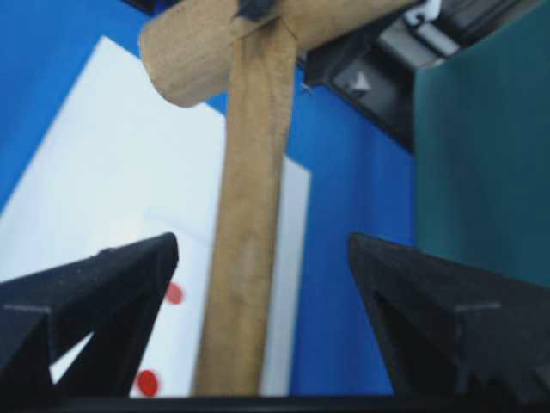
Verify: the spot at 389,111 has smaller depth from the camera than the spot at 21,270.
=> No
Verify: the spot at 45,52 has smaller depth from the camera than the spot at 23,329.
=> No
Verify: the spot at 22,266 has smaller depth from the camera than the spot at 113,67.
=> Yes
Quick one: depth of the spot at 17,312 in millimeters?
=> ~85 millimeters
